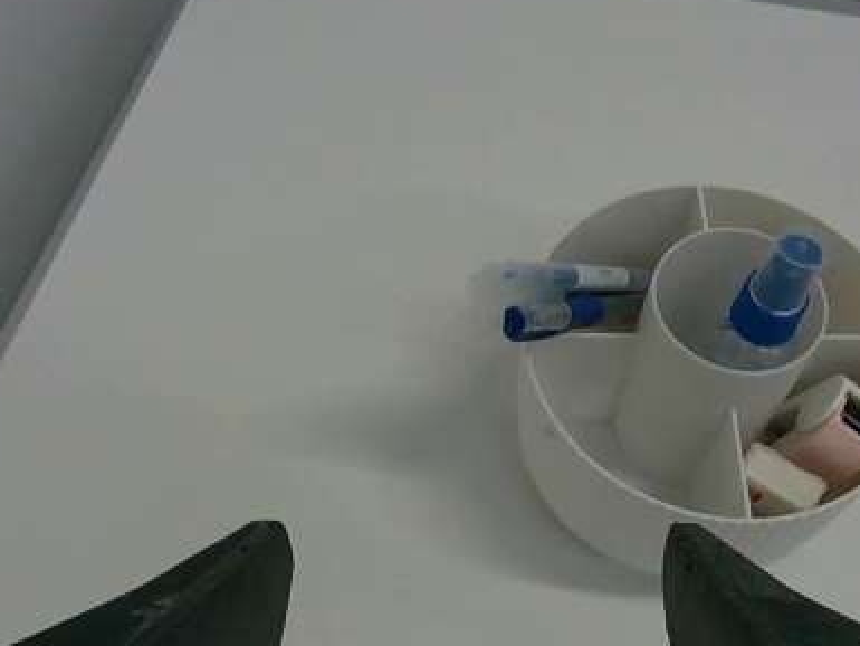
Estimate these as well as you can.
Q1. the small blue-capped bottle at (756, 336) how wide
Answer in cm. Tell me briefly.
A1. I'd estimate 2.2 cm.

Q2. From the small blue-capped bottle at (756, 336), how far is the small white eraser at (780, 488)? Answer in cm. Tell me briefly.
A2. About 5.7 cm.

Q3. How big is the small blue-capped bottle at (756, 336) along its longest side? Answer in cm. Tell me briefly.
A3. close to 5.1 cm

